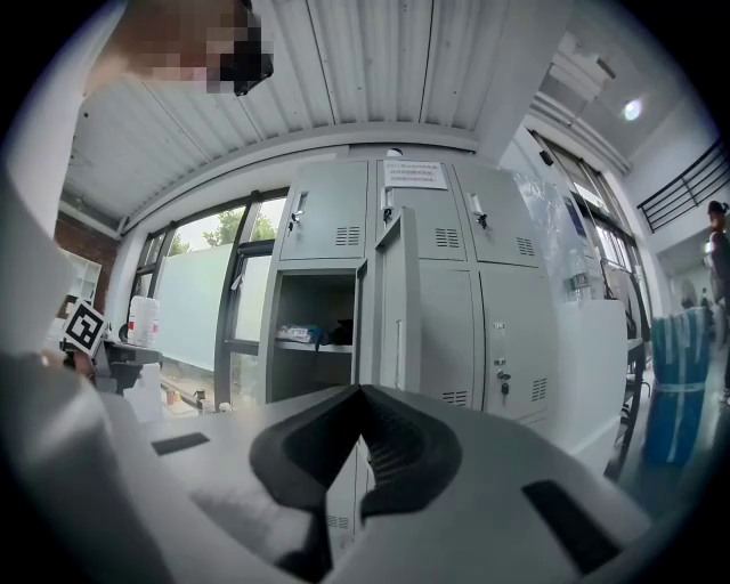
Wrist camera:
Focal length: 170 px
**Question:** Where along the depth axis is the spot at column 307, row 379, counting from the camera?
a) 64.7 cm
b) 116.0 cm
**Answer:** a

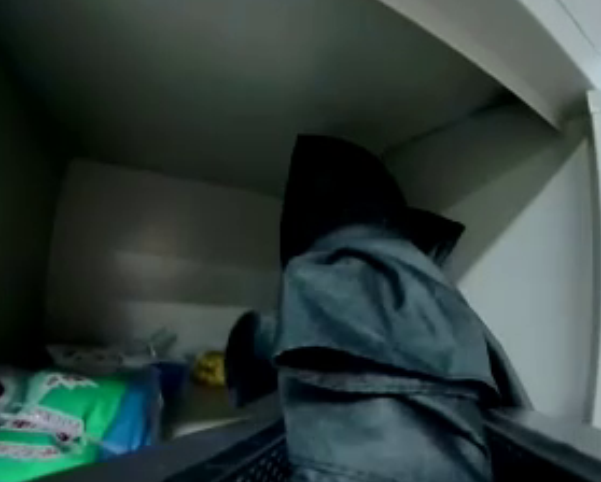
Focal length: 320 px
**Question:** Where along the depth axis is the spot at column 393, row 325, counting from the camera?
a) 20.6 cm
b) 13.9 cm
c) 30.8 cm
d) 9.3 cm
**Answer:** d

